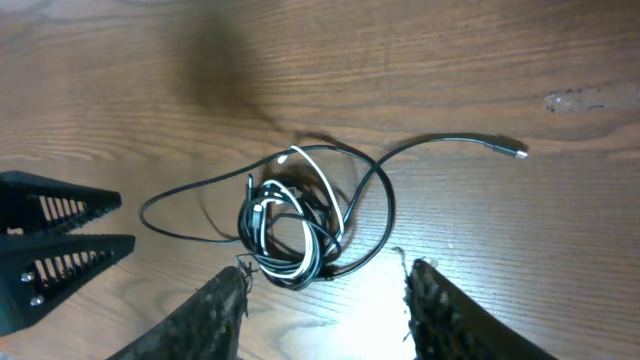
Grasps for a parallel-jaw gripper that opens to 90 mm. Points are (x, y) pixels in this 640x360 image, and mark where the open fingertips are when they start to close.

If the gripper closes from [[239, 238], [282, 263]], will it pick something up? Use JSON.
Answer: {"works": false, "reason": "finger_hits_object"}

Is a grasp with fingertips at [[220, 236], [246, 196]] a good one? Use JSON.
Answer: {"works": false, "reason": "finger_hits_object"}

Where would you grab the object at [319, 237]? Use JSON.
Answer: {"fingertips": [[289, 168], [296, 227]]}

